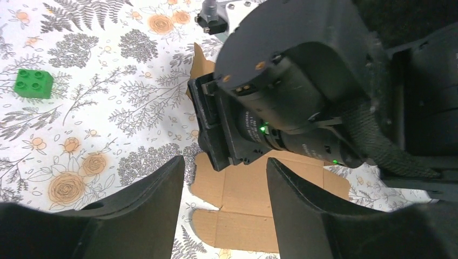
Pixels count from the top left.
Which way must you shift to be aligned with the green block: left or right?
Left, no doubt.
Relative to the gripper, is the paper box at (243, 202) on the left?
No.
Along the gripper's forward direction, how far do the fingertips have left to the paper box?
Roughly 58 mm ahead of the tips.
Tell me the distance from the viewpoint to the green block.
Around 293 mm.
